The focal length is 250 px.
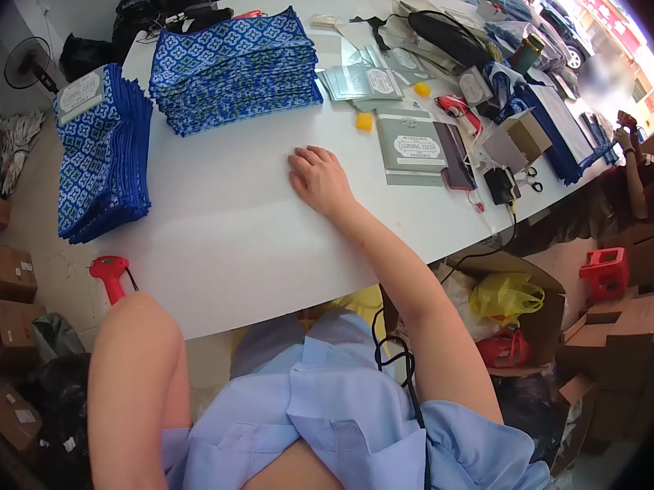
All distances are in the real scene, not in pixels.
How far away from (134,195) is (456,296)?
3.809 ft

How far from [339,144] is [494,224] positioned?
0.37m

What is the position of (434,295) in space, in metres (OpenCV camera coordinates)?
(0.137, 0.065, 0.294)

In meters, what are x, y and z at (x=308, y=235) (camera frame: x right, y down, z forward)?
(-0.028, -0.015, 0.396)

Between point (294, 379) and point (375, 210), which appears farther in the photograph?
point (375, 210)

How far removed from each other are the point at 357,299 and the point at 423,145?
0.36 meters

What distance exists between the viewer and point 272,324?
0.54 meters

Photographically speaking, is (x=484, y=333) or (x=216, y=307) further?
(x=484, y=333)

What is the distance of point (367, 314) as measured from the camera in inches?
21.55

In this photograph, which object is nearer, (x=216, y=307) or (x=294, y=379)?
(x=294, y=379)

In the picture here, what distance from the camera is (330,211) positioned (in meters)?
0.39

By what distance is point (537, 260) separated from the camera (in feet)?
3.60

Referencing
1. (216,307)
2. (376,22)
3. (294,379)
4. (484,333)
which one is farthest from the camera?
(484,333)

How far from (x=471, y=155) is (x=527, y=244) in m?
1.19

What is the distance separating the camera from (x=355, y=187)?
0.44 m

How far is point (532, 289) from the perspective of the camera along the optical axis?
0.80 metres

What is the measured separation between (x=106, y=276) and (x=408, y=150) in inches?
24.79

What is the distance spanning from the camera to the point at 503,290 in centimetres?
90.2

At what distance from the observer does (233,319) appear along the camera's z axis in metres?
0.38

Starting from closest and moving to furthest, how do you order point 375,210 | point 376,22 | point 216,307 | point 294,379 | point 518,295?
point 294,379, point 216,307, point 375,210, point 376,22, point 518,295

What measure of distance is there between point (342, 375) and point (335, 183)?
0.911 ft

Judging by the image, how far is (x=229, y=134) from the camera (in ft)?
1.48

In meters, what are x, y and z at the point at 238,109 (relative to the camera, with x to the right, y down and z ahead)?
(-0.170, -0.267, 0.420)
